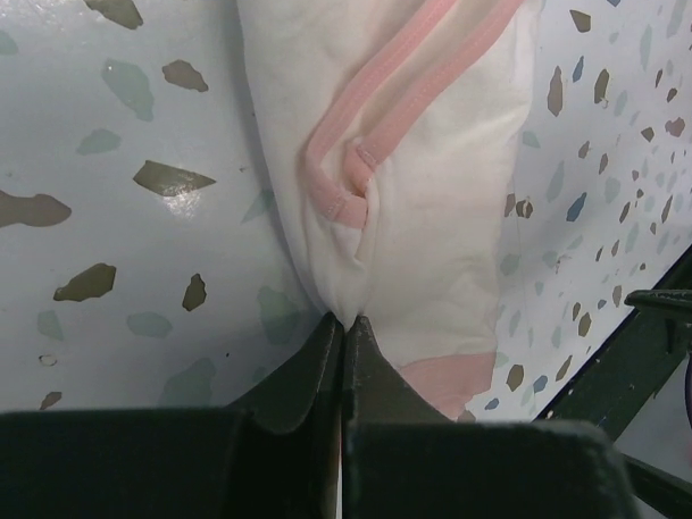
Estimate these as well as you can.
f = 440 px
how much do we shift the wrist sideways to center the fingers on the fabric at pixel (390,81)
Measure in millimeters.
Right by 14 millimeters.

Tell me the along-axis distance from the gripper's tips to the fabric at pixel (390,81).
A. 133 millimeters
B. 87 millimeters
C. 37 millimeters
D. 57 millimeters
C.

